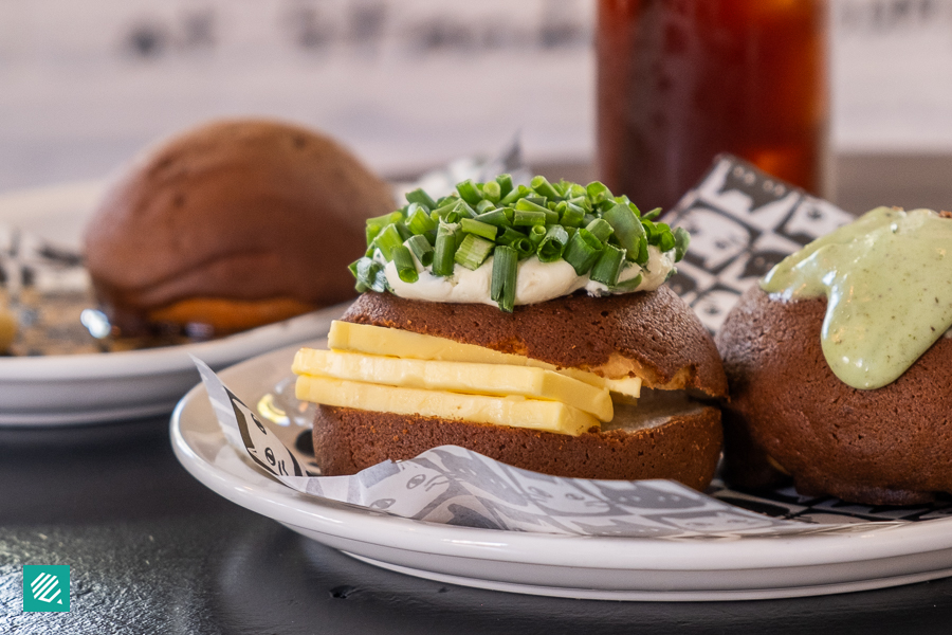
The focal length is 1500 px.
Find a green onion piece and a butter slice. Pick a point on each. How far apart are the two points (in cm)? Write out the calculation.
Green onion piece: at (505, 277), depth ≈ 35.4 cm
Butter slice: at (457, 377), depth ≈ 35.9 cm
Offset in the image plane ≈ 2.6 cm
Depth offset = 35.9 - 35.4 = 0.5 cm
Total distance = √(offset in the image plane² + depth offset²) = √(2.6² + 0.5²) = 2.6 cm
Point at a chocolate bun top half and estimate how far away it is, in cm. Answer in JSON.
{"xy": [573, 334], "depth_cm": 36.0}
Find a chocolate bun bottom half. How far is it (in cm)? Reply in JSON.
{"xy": [562, 344], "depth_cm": 35.9}
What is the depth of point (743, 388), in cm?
39.0
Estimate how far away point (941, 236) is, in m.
0.37
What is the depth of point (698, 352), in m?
0.38
